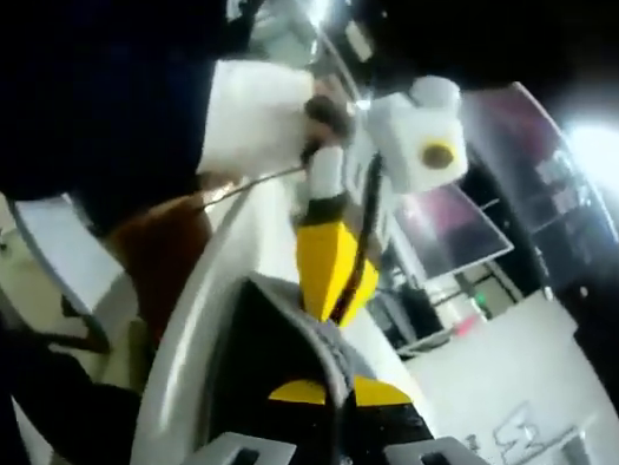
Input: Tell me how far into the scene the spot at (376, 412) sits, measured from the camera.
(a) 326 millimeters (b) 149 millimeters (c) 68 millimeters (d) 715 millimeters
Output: (c) 68 millimeters
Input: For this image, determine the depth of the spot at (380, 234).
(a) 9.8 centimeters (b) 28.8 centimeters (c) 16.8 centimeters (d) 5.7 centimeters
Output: (c) 16.8 centimeters
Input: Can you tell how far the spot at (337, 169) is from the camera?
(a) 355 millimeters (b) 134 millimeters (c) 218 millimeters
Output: (b) 134 millimeters
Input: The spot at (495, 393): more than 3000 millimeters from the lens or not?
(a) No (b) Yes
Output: (a) No
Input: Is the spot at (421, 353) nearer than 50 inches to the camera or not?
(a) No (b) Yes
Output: (a) No
